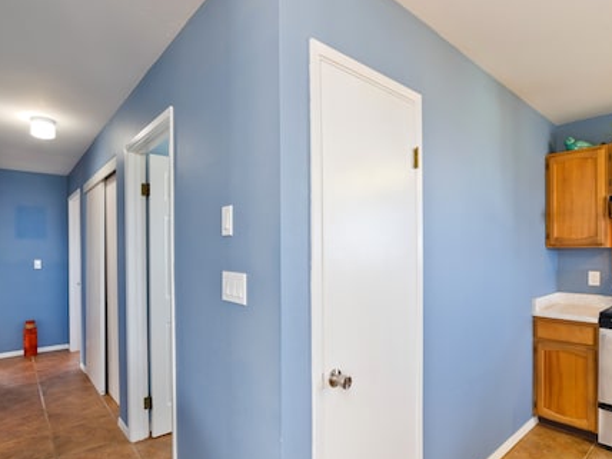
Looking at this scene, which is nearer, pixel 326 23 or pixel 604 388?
pixel 326 23

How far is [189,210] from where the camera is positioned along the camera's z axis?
68.8 inches

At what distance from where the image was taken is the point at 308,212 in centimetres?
128

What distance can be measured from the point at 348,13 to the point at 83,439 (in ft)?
10.6

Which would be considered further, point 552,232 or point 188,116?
point 552,232

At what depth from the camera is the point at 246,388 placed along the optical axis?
1316 mm

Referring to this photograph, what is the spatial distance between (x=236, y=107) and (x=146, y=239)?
161 centimetres

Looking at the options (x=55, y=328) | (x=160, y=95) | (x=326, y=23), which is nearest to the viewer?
(x=326, y=23)

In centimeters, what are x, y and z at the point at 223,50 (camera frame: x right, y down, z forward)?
(-36, -75, 153)

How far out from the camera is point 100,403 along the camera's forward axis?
10.1 feet

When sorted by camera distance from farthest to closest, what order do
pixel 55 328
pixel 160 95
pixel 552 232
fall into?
pixel 55 328, pixel 552 232, pixel 160 95

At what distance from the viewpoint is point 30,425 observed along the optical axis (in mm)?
2643

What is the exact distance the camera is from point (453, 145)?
2.05 metres

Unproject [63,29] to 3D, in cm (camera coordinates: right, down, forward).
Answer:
(-127, -104, 185)

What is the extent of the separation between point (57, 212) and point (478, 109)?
5.53m

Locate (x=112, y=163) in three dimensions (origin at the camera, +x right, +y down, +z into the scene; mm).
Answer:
(-1651, -544, 2921)

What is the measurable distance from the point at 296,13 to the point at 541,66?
6.25ft

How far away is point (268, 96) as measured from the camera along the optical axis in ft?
4.18

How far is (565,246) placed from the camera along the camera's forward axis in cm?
303

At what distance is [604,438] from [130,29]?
3981mm

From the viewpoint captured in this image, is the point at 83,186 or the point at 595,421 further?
the point at 83,186

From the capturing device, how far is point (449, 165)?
2.00 m

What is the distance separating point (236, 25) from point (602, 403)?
331cm
